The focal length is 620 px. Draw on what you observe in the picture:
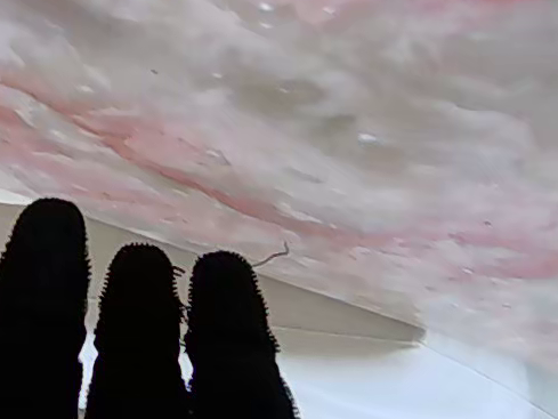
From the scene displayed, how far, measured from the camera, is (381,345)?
60.6cm

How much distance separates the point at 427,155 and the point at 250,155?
0.079m

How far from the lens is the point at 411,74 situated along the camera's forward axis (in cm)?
22.7

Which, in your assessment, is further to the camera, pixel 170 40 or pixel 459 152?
pixel 459 152

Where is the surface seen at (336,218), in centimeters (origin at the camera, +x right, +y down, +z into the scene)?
(3.0, 0.5, 38.1)

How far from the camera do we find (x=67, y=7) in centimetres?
21.2

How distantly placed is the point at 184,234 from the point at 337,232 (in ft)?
0.415

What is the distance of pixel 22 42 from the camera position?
0.239 metres

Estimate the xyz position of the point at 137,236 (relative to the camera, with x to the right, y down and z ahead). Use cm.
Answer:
(-11.4, 2.2, 49.3)

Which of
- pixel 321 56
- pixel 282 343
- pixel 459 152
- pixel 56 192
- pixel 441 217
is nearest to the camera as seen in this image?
pixel 321 56

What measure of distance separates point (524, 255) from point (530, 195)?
9.0cm

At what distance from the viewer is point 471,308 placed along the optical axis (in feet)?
1.736

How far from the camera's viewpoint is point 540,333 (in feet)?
1.859

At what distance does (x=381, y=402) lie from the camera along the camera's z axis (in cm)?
59.5

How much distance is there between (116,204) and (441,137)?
24.0 centimetres

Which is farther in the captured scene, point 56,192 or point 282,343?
point 282,343

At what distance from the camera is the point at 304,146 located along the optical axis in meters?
0.293

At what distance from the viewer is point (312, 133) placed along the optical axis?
279 millimetres

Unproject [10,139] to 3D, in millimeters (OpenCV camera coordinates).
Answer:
(-155, -41, 342)

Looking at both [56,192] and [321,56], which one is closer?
[321,56]

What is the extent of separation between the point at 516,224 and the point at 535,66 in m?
0.146

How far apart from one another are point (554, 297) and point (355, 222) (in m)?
0.162

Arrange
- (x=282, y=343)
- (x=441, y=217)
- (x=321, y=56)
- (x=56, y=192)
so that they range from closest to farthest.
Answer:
1. (x=321, y=56)
2. (x=441, y=217)
3. (x=56, y=192)
4. (x=282, y=343)
